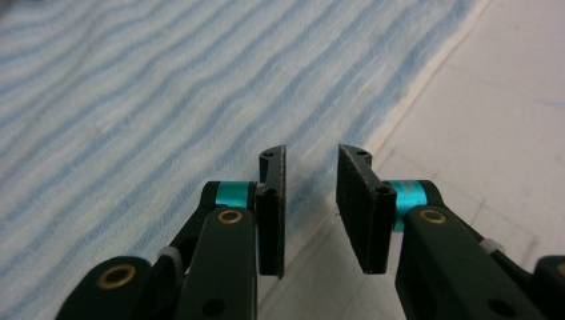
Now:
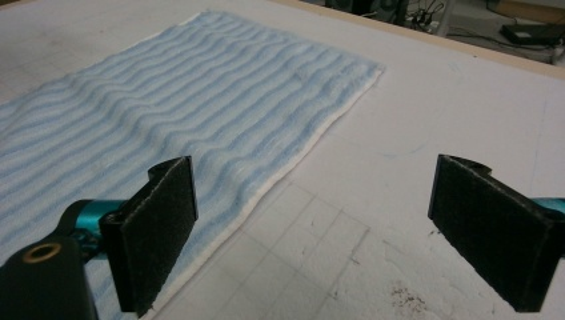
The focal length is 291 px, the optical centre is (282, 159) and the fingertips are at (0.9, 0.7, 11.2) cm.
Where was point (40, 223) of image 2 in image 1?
[19, 223]
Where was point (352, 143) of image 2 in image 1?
[487, 84]
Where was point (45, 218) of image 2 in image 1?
[26, 214]
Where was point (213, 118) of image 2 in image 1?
[259, 41]
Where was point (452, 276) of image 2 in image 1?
out of view
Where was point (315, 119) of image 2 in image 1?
[424, 46]
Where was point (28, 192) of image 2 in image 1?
[2, 171]
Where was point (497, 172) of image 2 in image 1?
out of view
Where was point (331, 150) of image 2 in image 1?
[453, 96]
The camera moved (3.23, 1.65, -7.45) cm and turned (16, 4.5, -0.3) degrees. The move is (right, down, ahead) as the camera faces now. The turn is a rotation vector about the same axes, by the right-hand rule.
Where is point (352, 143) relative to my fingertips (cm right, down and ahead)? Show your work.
Same point in image 1: (487, 84)
Lens distortion: small
With the camera's turn undone = (487, 84) rotated by (-16, -4.5, 0.3) degrees = (449, 169)
Disparity in x = 449 - 352 = 97 px
Pixels from centre = 449 - 282 = 167 px
Depth = (focal length * move right - pixels from centre * move ahead) / disparity = (291 * 3.23 - 167 * (-7.45)) / 97 = (939.93 - (-1244.15)) / 97 = 2184.08 / 97 = 22.5 cm
Right of the camera = (x - centre x) * depth / focal length = (352 - 282) * 22.5 / 291 = 5.4 cm
Down from the camera = (y - centre y) * depth / focal length = (143 - 159) * 22.5 / 291 = -1.2 cm
From the fingertips = (right, down, depth) - fingertips = (5.4, -1.2, 22.5) - (0.9, 0.7, 11.2) = (4.5, -1.9, 11.3) cm
Would the fingertips close on that exact spot? no
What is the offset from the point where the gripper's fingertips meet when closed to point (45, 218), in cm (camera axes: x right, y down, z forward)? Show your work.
Same point in image 1: (26, 214)
Lens distortion: small
With the camera's turn undone = (26, 214) rotated by (-16, -4.5, 0.3) degrees = (-49, 313)
Disparity in y = 313 - 218 = 95 px
Pixels from centre = 313 - 159 = 154 px
Depth = (focal length * move down - pixels from centre * move ahead) / disparity = (291 * 1.65 - 154 * (-7.45)) / 95 = (480.15 - (-1147.3)) / 95 = 1627.45 / 95 = 17.1 cm
Right of the camera = (x - centre x) * depth / focal length = (45 - 282) * 17.1 / 291 = -13.9 cm
Down from the camera = (y - centre y) * depth / focal length = (218 - 159) * 17.1 / 291 = 3.5 cm
From the fingertips = (right, down, depth) - fingertips = (-13.9, 3.5, 17.1) - (0.9, 0.7, 11.2) = (-14.8, 2.8, 5.9) cm
Would the fingertips close on that exact spot? no
